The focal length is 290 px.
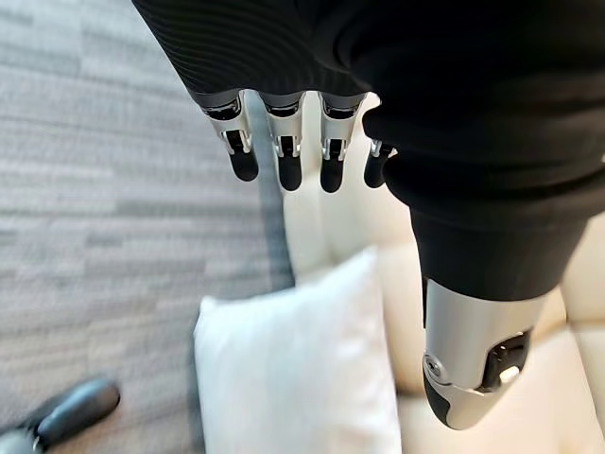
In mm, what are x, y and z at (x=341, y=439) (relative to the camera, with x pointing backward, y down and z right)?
(-366, 241, 39)

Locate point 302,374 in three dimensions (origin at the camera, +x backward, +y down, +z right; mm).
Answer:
(-395, 174, -9)

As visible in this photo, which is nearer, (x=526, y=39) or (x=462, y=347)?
(x=526, y=39)

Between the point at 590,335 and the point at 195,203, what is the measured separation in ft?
3.148

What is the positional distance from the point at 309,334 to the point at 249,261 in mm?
333

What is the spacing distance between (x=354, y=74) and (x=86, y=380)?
24.45 inches

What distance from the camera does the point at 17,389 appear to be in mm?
435

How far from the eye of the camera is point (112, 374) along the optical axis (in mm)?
505

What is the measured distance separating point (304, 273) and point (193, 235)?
0.826 ft

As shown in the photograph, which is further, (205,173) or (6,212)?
(205,173)

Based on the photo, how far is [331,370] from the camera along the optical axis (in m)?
0.378

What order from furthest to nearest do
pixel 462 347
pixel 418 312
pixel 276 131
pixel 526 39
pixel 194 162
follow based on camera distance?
pixel 194 162
pixel 418 312
pixel 276 131
pixel 462 347
pixel 526 39

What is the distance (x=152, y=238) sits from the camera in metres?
0.589

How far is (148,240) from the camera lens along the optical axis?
585mm

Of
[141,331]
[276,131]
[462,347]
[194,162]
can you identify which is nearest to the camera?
[462,347]

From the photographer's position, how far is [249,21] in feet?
0.211

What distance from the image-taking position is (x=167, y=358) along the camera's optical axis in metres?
0.554

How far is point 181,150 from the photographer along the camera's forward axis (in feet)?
2.179

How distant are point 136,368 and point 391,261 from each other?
477mm

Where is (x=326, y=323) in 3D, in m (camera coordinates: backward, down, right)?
(-0.389, 0.106, 0.022)

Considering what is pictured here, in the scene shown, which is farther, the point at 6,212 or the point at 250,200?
the point at 250,200

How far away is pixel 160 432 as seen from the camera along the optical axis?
1.713ft

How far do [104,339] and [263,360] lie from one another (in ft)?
0.963
